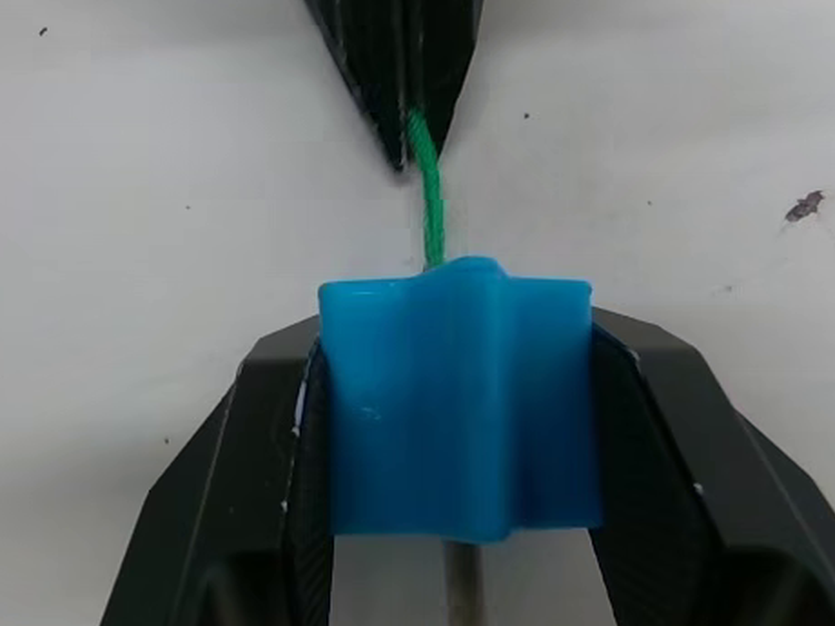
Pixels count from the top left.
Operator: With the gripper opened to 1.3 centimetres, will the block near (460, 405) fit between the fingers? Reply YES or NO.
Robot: NO
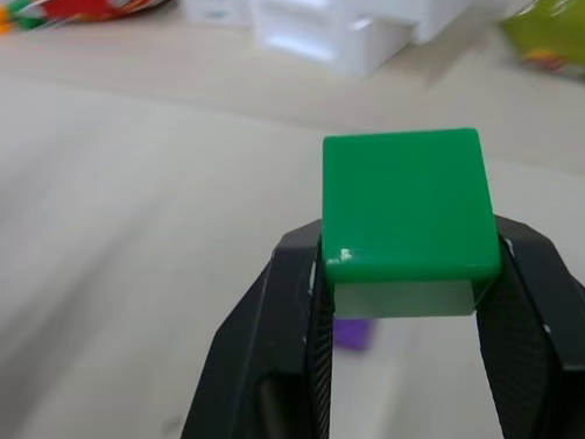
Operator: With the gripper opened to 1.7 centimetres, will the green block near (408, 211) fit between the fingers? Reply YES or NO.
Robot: NO
